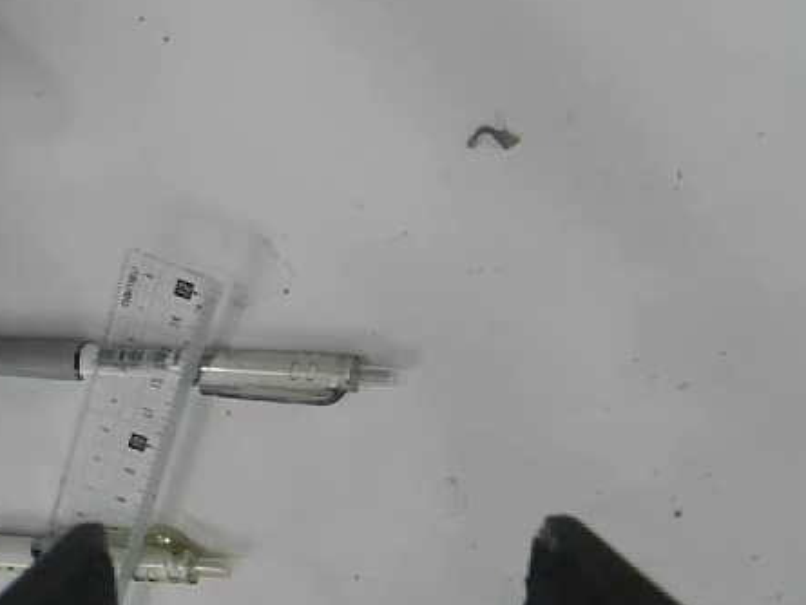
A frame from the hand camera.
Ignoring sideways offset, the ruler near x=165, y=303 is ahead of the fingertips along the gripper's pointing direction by 15 cm.
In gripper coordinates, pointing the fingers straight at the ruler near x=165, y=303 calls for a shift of 4 cm to the left and 2 cm down.
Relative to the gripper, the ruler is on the left.
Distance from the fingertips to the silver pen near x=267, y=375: 14 cm.
